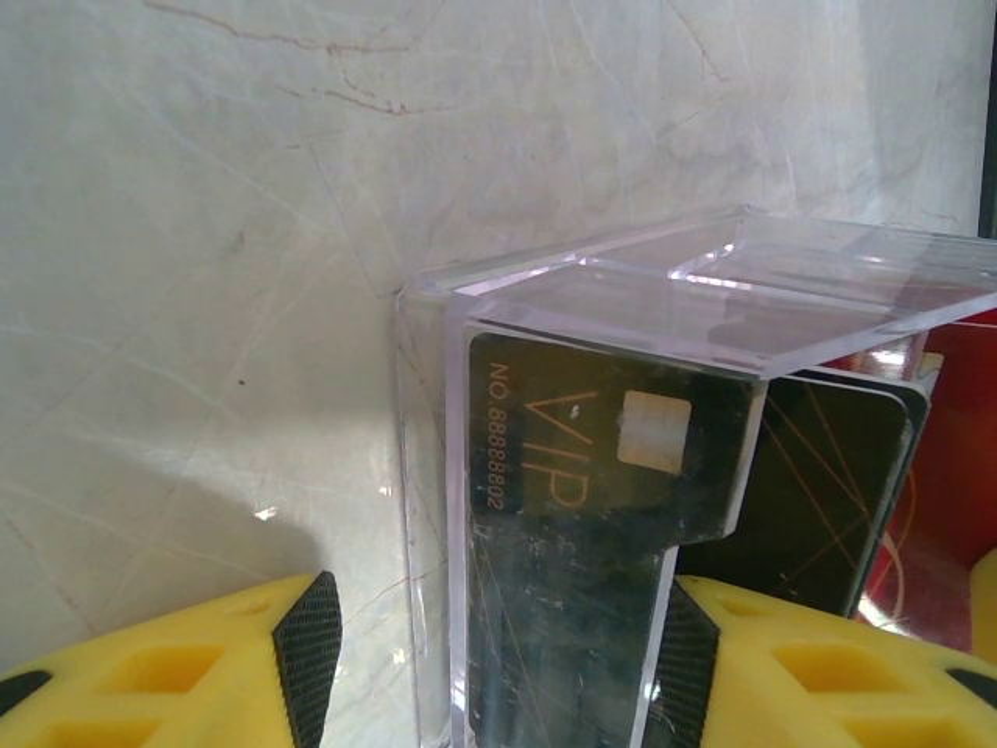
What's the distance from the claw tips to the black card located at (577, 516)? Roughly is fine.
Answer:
I estimate 2 centimetres.
